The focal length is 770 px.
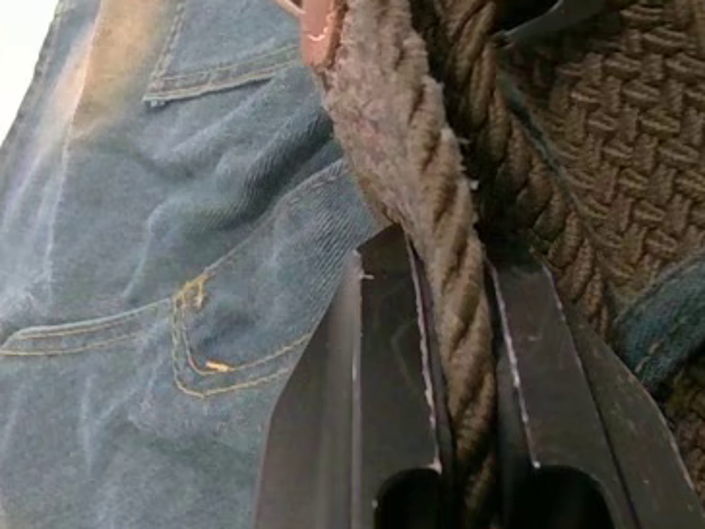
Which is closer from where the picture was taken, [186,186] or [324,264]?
[324,264]

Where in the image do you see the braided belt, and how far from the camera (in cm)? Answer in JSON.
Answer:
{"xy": [645, 126], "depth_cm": 9.5}

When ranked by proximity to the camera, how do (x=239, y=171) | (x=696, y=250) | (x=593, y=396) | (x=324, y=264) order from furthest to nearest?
(x=239, y=171) → (x=324, y=264) → (x=696, y=250) → (x=593, y=396)

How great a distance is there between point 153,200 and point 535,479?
0.24m

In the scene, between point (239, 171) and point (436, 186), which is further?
point (239, 171)

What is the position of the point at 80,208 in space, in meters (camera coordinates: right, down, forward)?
(-0.113, -0.024, 0.320)

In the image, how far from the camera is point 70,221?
0.32m

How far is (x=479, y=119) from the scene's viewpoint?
0.09m

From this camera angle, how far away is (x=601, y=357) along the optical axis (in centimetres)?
6.8

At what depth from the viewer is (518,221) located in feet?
0.30

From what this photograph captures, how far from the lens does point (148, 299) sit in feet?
0.84

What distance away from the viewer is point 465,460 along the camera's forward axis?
0.07 meters

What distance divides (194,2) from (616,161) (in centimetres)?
24.5

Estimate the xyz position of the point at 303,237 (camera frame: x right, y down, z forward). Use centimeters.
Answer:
(-1.3, -0.7, 20.0)

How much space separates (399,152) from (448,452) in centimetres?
3.1

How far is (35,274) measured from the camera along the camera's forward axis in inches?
14.30

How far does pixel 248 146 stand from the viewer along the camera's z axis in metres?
0.24
